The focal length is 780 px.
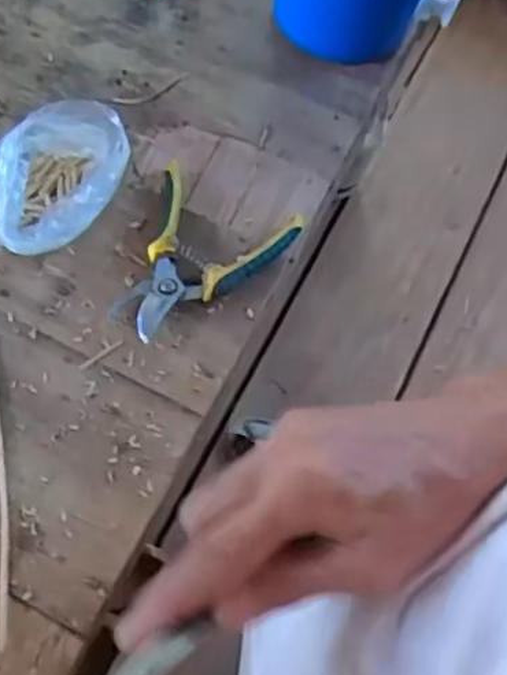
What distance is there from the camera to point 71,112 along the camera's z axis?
678 millimetres

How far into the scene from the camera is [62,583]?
58.1 cm

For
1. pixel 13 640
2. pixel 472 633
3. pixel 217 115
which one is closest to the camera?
pixel 472 633

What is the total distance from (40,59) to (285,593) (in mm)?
667

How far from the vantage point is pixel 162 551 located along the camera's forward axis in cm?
123.2

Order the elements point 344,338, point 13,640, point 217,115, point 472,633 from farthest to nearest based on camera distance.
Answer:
point 344,338, point 217,115, point 13,640, point 472,633

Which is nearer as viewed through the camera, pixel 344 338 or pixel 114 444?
pixel 114 444

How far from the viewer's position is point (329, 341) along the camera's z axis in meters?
1.522

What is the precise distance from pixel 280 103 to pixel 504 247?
1041 mm

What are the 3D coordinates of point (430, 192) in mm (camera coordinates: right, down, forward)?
(355, -299, 1677)

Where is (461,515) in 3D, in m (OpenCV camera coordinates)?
(0.077, 0.067, 0.308)

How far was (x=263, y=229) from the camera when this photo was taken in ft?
2.403

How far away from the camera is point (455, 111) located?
1870mm

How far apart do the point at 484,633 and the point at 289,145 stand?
0.591m

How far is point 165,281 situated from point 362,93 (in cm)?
31.1

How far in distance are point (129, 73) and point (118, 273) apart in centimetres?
23.1

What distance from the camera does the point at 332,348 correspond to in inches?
59.87

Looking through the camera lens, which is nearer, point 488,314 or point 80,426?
point 80,426

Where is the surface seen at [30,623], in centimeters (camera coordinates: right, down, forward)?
(-16.8, 21.6, 56.6)

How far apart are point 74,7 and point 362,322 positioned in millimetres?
901

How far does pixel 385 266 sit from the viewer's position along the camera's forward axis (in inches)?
63.12

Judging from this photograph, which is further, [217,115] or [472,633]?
[217,115]

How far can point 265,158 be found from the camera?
77.9cm
